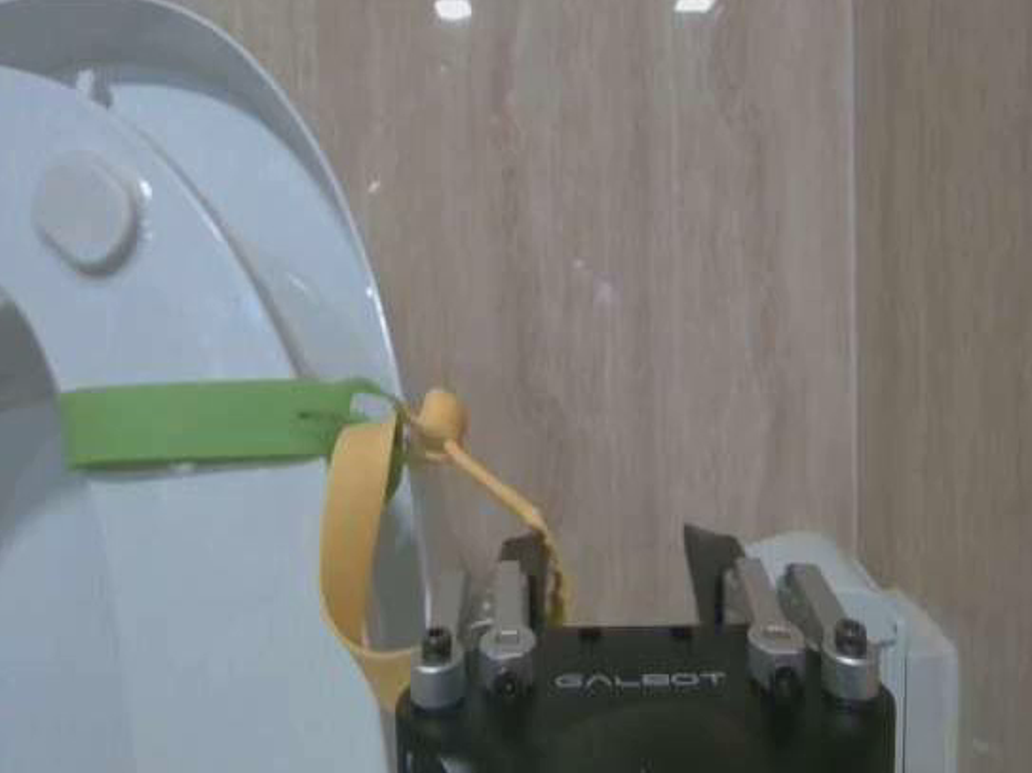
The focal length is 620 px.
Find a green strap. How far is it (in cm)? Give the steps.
Location: (261, 418)
Opposite edges: (62, 429), (360, 415)
Apparent size = √((360 − 62)² + (429 − 415)²) = 298 px
Physical size ≈ 9.9 cm
Distance = focal length × physical size / apparent size = 620 × 9.9 / 298 = 20.6 cm
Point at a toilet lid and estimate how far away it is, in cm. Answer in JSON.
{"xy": [168, 677], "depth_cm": 19.7}
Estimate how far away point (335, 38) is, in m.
0.534
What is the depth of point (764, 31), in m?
0.549
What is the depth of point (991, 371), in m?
0.399
